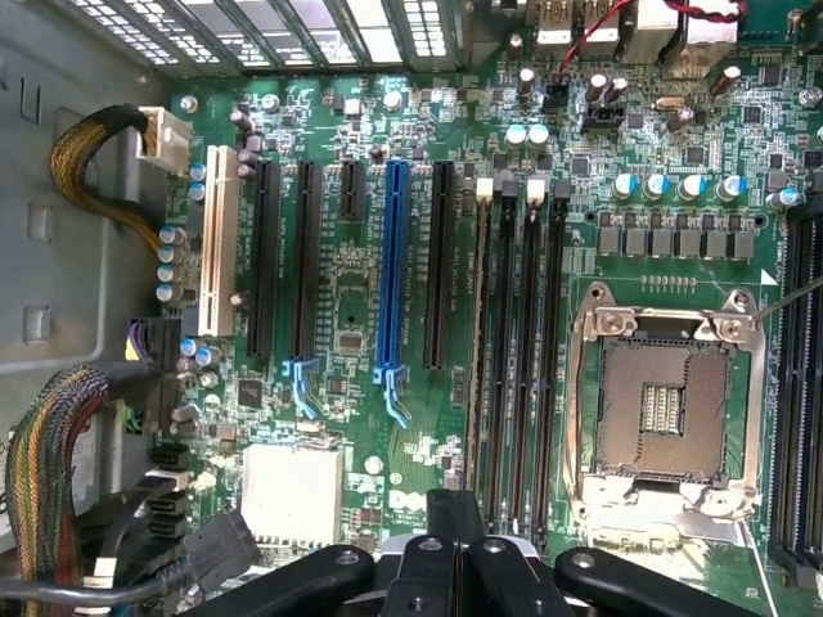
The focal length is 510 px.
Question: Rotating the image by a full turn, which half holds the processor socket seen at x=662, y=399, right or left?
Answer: Right.

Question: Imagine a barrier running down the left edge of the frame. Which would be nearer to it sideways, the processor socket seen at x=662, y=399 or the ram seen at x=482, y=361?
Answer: The ram.

